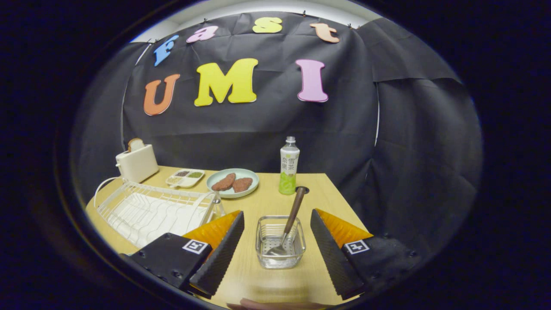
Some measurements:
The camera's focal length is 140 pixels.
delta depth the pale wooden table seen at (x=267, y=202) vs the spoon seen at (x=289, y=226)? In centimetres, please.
About 21.1 cm.
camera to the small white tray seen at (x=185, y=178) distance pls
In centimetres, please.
About 50.9 cm.
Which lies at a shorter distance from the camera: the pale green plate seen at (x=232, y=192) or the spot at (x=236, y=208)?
The spot at (x=236, y=208).
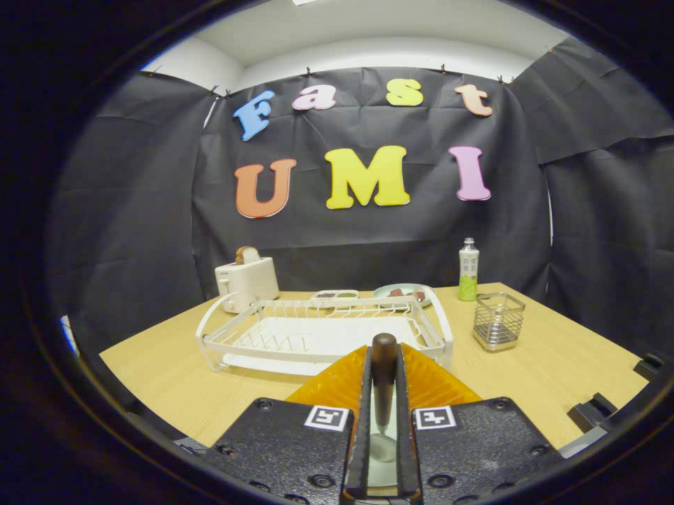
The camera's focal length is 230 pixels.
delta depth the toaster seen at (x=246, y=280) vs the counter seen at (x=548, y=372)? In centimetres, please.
About 43.5 cm.
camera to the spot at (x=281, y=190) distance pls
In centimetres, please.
About 94.8 cm.
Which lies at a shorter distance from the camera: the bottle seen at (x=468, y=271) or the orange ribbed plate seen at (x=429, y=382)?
The orange ribbed plate.
